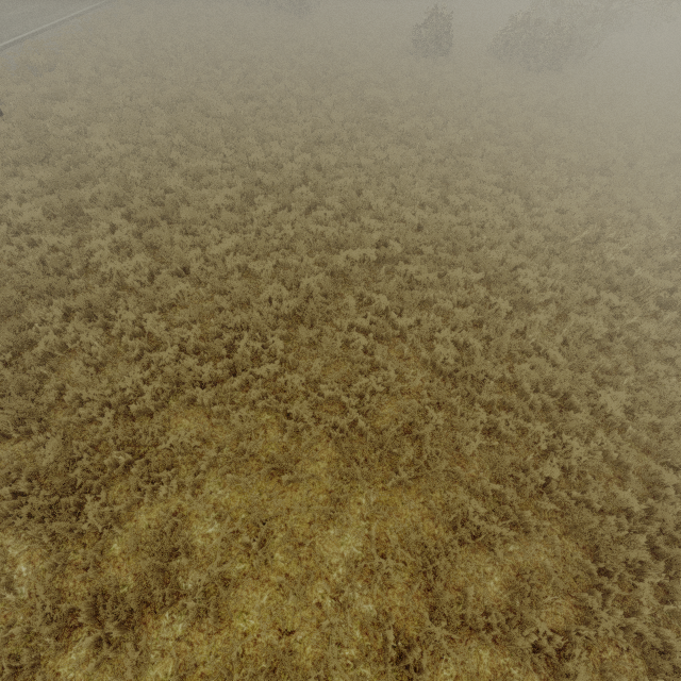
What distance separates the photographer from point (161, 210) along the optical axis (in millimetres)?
10289

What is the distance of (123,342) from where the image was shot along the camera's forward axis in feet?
23.9

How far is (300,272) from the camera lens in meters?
8.92

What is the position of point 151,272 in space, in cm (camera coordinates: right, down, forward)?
(-491, -176, 886)

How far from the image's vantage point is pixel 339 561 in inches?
213

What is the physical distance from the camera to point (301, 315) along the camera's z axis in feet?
28.0

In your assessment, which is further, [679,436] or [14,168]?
[14,168]

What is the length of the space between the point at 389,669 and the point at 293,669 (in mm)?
1308

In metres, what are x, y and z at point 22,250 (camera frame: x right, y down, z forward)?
(-8.48, -2.40, 9.09)

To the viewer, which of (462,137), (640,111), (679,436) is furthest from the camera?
(640,111)

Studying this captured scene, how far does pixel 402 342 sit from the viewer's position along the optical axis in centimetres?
830

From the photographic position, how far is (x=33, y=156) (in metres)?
11.2

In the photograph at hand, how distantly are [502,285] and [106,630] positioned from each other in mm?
10397

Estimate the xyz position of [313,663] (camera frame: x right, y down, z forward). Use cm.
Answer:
(-37, 442, 466)

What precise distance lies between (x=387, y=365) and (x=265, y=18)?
30.9 m

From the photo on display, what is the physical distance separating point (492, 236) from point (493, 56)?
2336 centimetres

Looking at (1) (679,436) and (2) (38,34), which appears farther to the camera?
(2) (38,34)

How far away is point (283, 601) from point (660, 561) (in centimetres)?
628

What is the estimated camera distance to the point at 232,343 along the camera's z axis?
7.64 meters

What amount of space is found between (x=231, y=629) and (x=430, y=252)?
31.1 feet

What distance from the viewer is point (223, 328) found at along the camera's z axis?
7590 millimetres

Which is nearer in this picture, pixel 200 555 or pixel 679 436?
pixel 200 555

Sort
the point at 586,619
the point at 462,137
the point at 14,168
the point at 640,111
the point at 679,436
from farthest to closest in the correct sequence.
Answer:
the point at 640,111 > the point at 462,137 > the point at 14,168 > the point at 679,436 > the point at 586,619
